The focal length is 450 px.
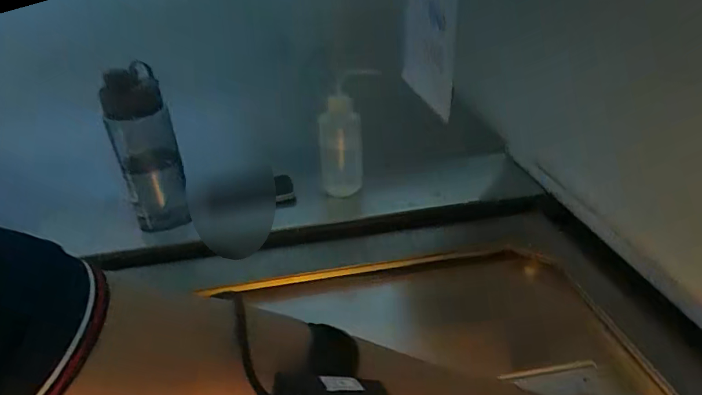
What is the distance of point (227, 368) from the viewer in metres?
0.274

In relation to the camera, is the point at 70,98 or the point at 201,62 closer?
the point at 70,98

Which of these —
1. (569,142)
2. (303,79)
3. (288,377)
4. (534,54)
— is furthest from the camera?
(569,142)

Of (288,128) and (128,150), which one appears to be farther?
(288,128)

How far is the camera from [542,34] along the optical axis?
560mm

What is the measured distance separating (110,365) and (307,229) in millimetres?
478

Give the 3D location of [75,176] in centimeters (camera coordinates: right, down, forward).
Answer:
(-41.9, -3.1, 68.5)

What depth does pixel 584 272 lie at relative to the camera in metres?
0.663

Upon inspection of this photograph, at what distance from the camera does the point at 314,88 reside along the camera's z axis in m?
0.698

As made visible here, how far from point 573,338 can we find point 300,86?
569 millimetres

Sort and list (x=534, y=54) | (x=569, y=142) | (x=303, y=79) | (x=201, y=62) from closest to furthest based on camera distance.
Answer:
1. (x=534, y=54)
2. (x=303, y=79)
3. (x=201, y=62)
4. (x=569, y=142)

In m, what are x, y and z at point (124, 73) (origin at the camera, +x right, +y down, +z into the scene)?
(-0.313, -0.172, 0.625)

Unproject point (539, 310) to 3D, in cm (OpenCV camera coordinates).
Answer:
(29.0, 17.4, 69.5)

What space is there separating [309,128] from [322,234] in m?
0.187

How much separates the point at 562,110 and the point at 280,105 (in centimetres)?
48.9

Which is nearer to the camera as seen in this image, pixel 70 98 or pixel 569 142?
pixel 70 98

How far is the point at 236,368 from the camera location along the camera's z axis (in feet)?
0.902

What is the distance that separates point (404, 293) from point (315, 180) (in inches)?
11.41

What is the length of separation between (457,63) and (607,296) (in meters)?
0.400

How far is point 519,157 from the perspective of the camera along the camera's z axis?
0.903m

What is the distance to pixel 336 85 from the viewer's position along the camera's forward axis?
2.239ft

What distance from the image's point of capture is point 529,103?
2.488 ft

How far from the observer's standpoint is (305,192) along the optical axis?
3.023 ft
